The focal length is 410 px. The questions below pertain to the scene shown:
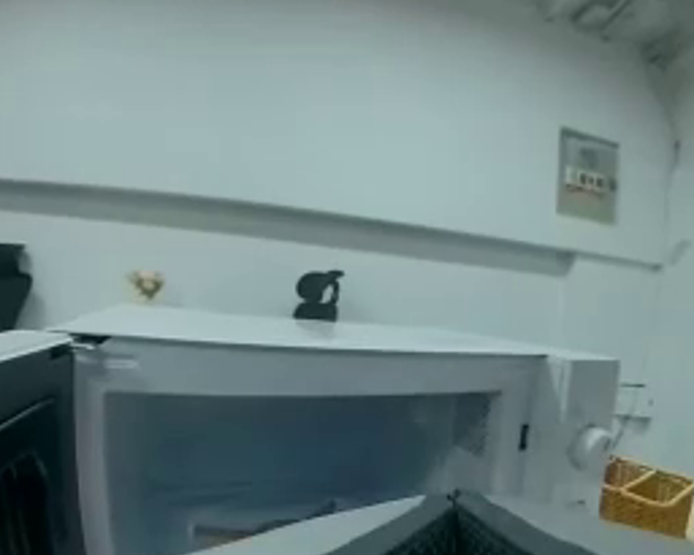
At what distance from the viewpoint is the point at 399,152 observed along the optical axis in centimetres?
214.6

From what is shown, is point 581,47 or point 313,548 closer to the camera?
point 313,548

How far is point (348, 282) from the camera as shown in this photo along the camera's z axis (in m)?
2.182

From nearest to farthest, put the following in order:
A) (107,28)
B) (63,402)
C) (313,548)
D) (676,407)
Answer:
(313,548) < (63,402) < (676,407) < (107,28)

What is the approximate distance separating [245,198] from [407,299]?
99.6 cm

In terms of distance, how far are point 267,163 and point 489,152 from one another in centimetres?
121.0

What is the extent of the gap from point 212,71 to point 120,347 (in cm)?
231.8

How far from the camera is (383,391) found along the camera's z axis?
26.0 cm

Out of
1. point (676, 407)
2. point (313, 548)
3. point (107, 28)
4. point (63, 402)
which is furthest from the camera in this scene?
point (107, 28)

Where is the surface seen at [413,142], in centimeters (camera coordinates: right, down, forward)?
(34.3, -73.9, 215.0)

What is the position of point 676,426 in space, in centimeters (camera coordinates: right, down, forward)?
(189.2, 89.0, 182.5)

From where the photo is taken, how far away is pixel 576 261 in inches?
85.80

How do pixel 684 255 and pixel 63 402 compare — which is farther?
pixel 684 255

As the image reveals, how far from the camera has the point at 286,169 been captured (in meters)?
2.124

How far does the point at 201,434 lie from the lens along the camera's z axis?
46.8 cm

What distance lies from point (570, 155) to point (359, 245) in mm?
1391

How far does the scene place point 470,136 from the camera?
85.18 inches

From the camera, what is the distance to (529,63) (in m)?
2.197

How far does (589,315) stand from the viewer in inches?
85.45

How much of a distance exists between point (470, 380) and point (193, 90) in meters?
2.316

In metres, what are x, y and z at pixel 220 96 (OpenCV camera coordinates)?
(-0.692, -0.958, 2.122)

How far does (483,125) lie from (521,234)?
66.2cm
